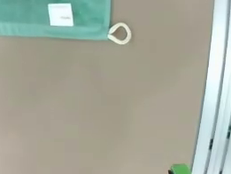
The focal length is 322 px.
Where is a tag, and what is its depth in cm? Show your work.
Location: (61, 15)
Edges: (49, 15), (72, 15)
Apparent size = 72 - 49 = 23 px
True size ≈ 3.3 cm
Distance = focal length * true size / apparent size = 322 * 3.3 / 23 = 46.2 cm
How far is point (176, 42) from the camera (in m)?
0.408
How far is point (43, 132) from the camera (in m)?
0.473
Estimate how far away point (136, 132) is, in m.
0.440
